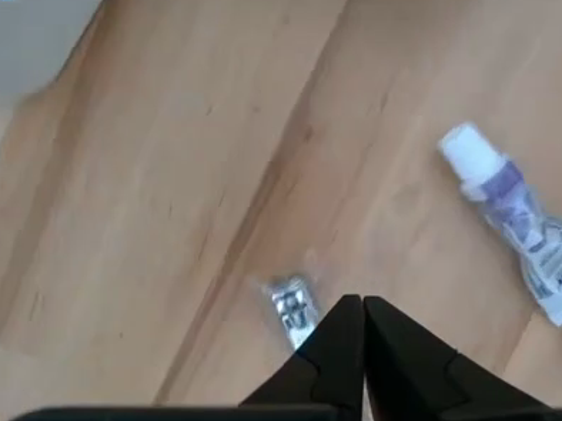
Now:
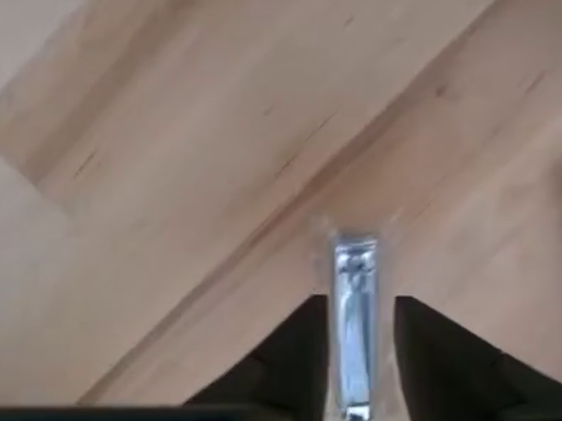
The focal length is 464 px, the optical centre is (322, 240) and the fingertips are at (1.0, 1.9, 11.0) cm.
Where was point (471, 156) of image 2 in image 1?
[357, 176]
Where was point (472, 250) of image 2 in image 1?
[390, 254]
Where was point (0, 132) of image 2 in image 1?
out of view
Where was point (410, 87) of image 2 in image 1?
[283, 140]
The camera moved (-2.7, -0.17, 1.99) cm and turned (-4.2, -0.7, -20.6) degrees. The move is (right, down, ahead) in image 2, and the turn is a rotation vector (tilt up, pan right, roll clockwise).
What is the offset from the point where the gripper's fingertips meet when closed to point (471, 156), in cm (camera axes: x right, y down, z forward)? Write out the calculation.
In image 1: (357, 176)
Lens distortion: small
Corrected for the turn = (357, 176) rotated by (4.2, 0.7, 20.6) degrees = (390, 159)
Disparity in x = 390 - 471 = -81 px
Pixels from centre = 390 - 322 = 68 px
Depth = (focal length · move right - pixels from centre · move ahead) / disparity = (464 · (-2.7) - 68 · 1.99) / (-81) = (-1252.8 - 135.32) / (-81) = -1388.12 / (-81) = 17.1 cm
Right of the camera = (x - centre x) · depth / focal length = (471 - 322) · 17.1 / 464 = 5.5 cm
Down from the camera = (y - centre y) · depth / focal length = (156 - 240) · 17.1 / 464 = -3.1 cm
Offset = (right, down, depth) - fingertips = (5.5, -3.1, 17.1) - (1.0, 1.9, 11.0) = (4.5, -5.0, 6.1) cm
Between the fingers? no
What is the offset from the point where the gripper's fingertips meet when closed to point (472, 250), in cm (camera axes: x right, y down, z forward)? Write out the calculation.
In image 1: (390, 254)
Lens distortion: small
Corrected for the turn = (390, 254) rotated by (4.2, 0.7, 20.6) degrees = (392, 245)
Disparity in x = 392 - 472 = -80 px
Pixels from centre = 392 - 322 = 70 px
Depth = (focal length · move right - pixels from centre · move ahead) / disparity = (464 · (-2.7) - 70 · 1.99) / (-80) = (-1252.8 - 139.3) / (-80) = -1392.1 / (-80) = 17.4 cm
Right of the camera = (x - centre x) · depth / focal length = (472 - 322) · 17.4 / 464 = 5.6 cm
Down from the camera = (y - centre y) · depth / focal length = (250 - 240) · 17.4 / 464 = 0.4 cm
Offset = (right, down, depth) - fingertips = (5.6, 0.4, 17.4) - (1.0, 1.9, 11.0) = (4.6, -1.5, 6.4) cm
Between the fingers? no
